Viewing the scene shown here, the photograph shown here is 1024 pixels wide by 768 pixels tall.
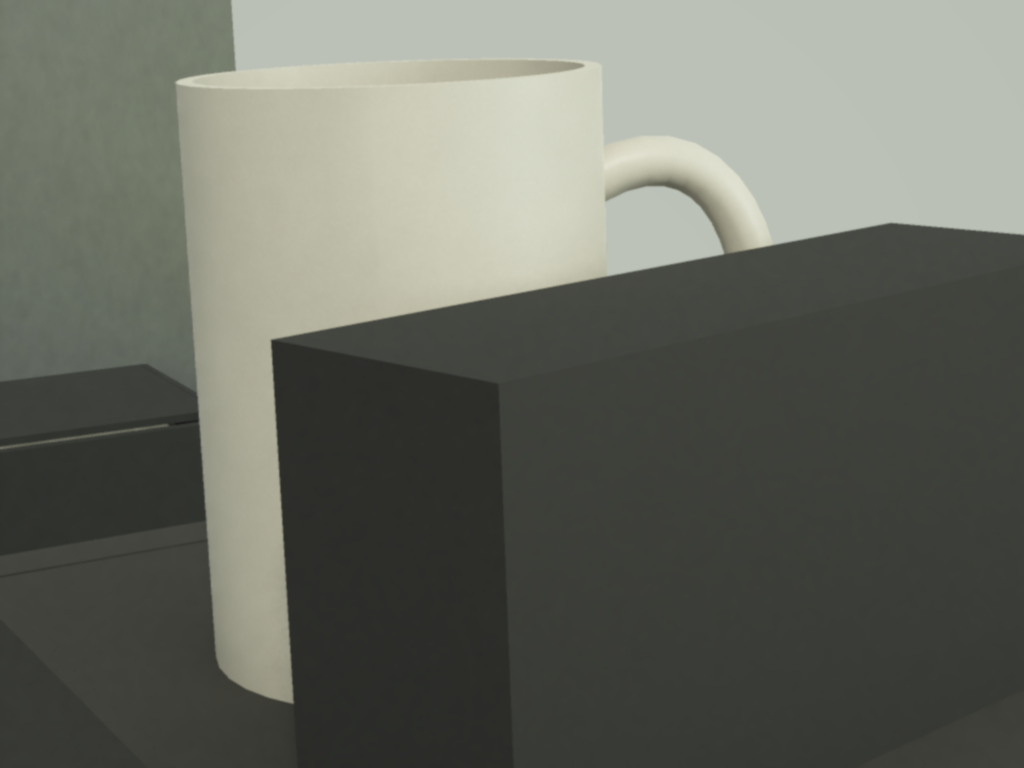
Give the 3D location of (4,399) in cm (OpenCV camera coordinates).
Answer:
(-53.9, 1.6, 218.6)

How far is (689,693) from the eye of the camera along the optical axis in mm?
316

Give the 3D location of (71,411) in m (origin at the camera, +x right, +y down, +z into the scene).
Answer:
(-0.453, 0.028, 2.115)

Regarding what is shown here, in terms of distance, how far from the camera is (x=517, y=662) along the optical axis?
0.290 metres

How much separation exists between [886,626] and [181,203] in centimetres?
476.1

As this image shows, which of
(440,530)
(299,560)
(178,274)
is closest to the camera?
(440,530)

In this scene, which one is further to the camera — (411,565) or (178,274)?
(178,274)

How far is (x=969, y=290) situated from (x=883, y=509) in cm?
4.1

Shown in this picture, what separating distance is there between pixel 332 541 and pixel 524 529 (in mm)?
41

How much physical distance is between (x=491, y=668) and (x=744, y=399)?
0.059m

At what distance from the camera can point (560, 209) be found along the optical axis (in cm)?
37.6

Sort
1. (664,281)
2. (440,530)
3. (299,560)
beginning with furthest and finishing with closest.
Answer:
(664,281) → (299,560) → (440,530)

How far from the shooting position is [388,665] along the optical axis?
0.310 metres

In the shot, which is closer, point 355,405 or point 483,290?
point 355,405

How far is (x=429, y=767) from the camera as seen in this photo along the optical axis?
0.307 meters

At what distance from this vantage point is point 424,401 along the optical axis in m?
0.293

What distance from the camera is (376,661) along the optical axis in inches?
12.28

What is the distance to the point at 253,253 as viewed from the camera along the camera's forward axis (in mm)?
370

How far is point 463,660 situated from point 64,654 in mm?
150

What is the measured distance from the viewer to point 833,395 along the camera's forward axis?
13.00 inches

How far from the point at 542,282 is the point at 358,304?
0.035 m

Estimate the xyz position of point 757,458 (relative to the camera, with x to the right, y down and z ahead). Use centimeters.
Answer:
(3.8, 1.2, 31.9)

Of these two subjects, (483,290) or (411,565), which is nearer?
(411,565)
